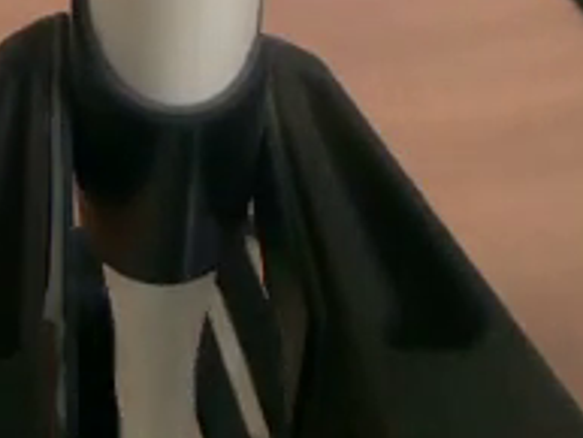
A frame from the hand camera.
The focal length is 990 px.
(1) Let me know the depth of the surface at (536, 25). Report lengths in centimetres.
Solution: around 62.2 cm
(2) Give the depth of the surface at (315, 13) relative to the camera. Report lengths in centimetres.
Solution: around 58.7 cm
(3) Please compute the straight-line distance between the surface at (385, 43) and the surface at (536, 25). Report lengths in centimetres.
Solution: around 10.0 cm
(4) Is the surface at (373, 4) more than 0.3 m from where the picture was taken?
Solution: yes
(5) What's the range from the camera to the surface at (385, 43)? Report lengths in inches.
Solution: around 23.0 in
